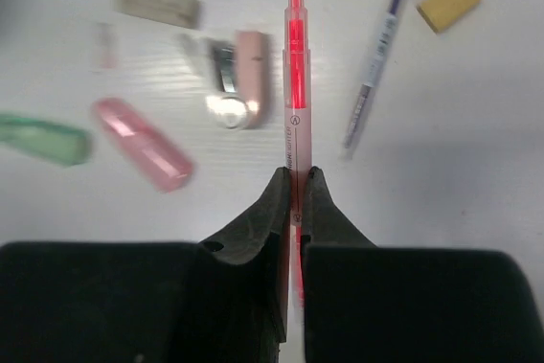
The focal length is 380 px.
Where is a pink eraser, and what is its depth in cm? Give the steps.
Pixel: (141, 142)
Endpoints: (101, 101), (184, 184)
Apparent span = √((184 - 101)² + (184 - 101)²) = 117 px
Actual span ≈ 8.6 cm
Depth = focal length · actual span / apparent span = 380 · 8.6 / 117 = 27.9 cm
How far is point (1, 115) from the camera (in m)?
0.28
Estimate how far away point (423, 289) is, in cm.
3.1
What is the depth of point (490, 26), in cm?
24.1
